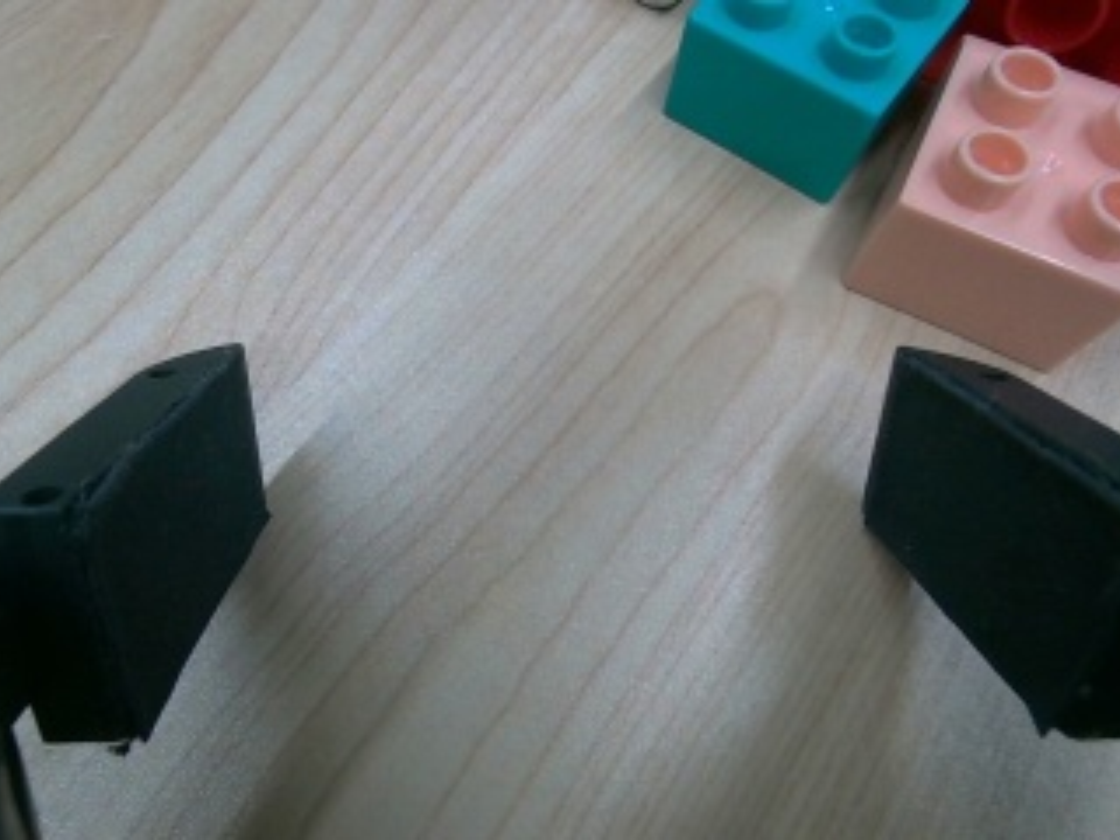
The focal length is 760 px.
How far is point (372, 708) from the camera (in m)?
0.09
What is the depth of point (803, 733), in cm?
9.1
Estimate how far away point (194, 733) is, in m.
0.09
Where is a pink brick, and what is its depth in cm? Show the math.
Pixel: (1027, 201)
Edges: (973, 342), (1090, 77)
Apparent span = √((1090 - 973)² + (342 - 77)²) = 290 px
Real span ≈ 4.0 cm
Distance from the camera = focal length · real span / apparent span = 760 · 4.0 / 290 = 10.5 cm
